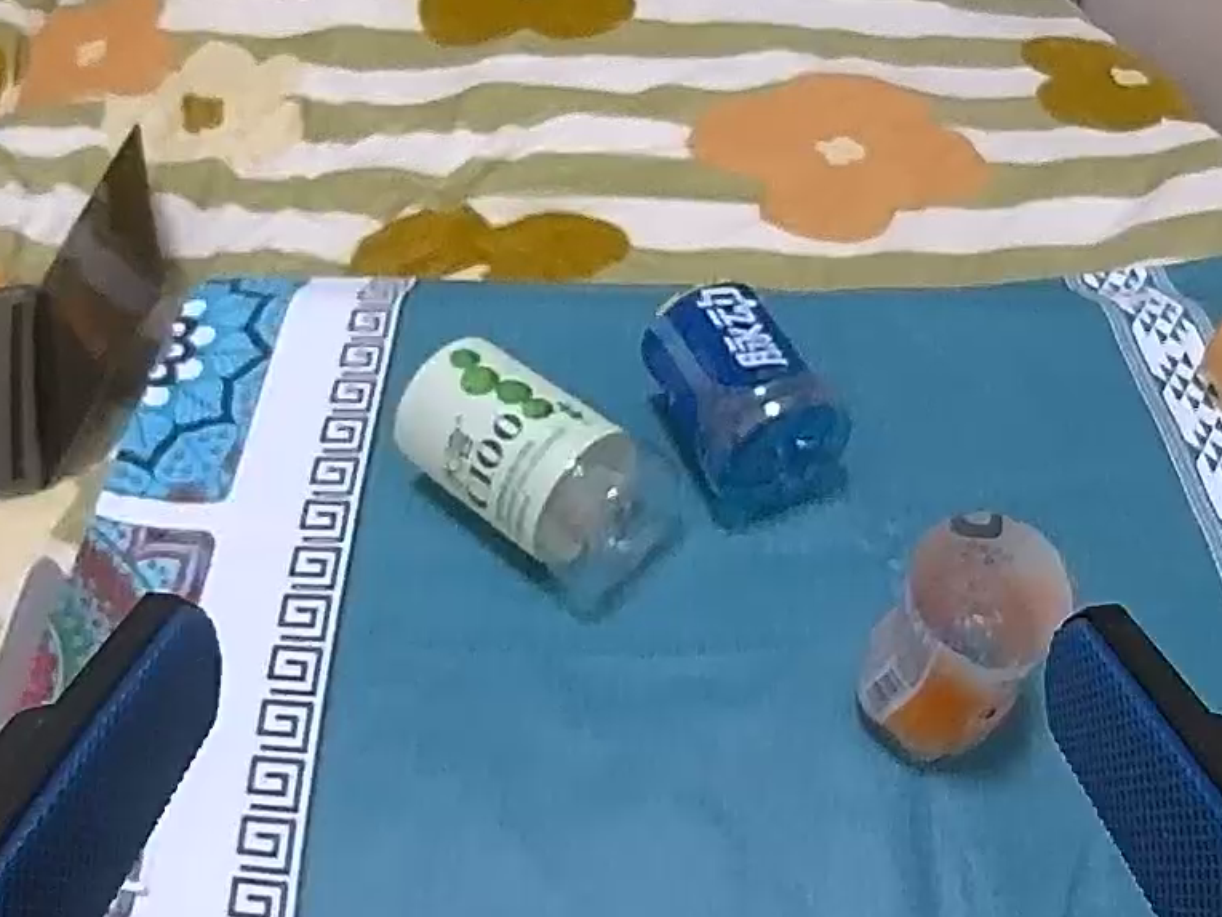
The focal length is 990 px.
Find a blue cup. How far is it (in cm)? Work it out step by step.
Position in the image: (746, 386)
Opposite edges: (676, 298), (804, 506)
Apparent size = sqrt((804 - 676)^2 + (506 - 298)^2) = 244 px
Physical size ≈ 10.5 cm
Depth = focal length * physical size / apparent size = 990 * 10.5 / 244 = 42.6 cm
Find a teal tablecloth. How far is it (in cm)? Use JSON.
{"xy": [614, 866], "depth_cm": 30.2}
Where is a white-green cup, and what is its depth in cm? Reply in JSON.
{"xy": [522, 450], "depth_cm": 36.4}
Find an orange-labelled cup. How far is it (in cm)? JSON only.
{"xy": [958, 637], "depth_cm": 28.3}
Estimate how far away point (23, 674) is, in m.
0.319
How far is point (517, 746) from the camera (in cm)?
33.5
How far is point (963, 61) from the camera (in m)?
1.080
